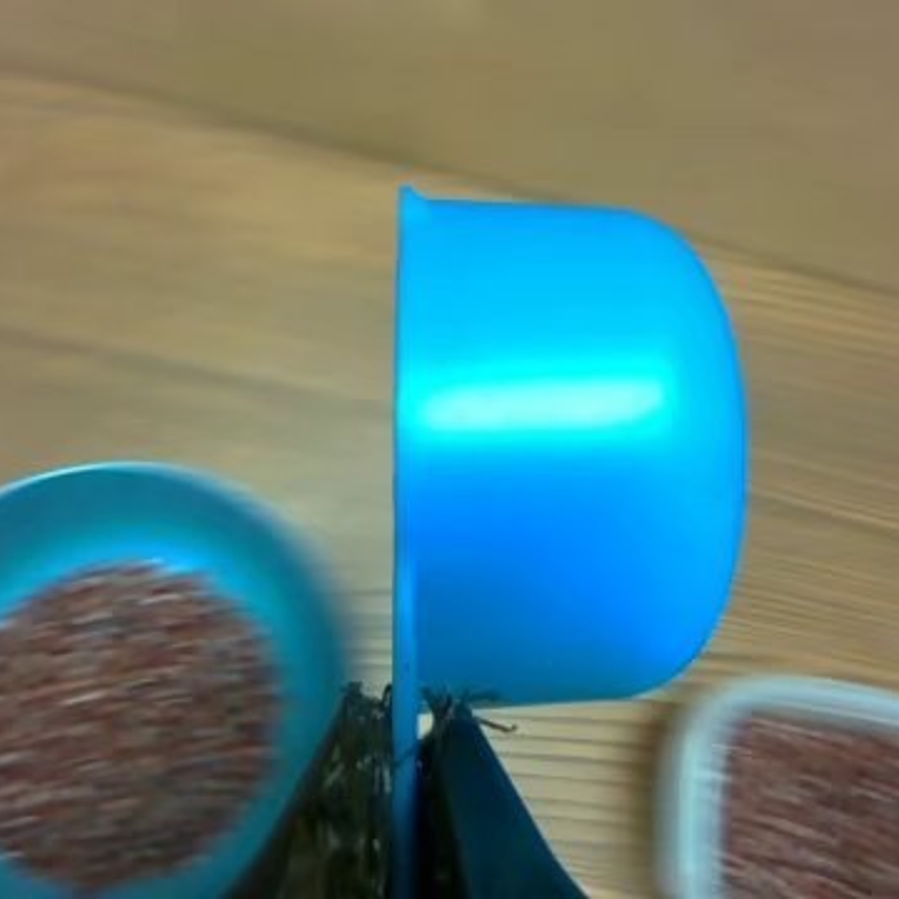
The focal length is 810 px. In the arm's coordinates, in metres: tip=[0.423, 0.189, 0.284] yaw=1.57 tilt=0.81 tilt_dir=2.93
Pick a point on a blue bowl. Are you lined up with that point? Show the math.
Blue bowl: at (118, 510)
Going straight down, the gripper lands at: (297, 745)
Error right in the image ≈ -0.075 m
Error up in the image ≈ 0.084 m
Image right, in the arm's axes = (cos(yaw), sin(yaw)) = (cos(1.57), sin(1.57)) = (0.001, 1.000)
Image up, in the arm's axes = (-sin(yaw), cos(yaw)) = (-1.000, 0.001)
Move = error right * image right + error up * image up = -0.075 * (0.001, 1.000) + 0.084 * (-1.000, 0.001) = (-0.084, -0.075) m
New position = tip + move = (0.423, 0.189) + (-0.084, -0.075) = (0.339, 0.114) m
Distance to move = sqrt((-0.084)^2 + (-0.075)^2) = 0.113 m
Lined up (within 0.02 m)? 0.113 >= 0.02, so no
